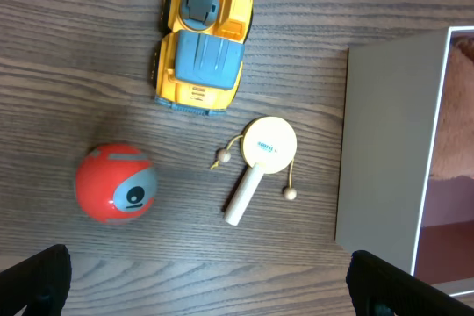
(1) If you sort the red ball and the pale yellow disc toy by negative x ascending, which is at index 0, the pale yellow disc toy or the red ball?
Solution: the pale yellow disc toy
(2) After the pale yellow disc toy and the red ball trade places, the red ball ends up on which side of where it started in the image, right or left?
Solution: right
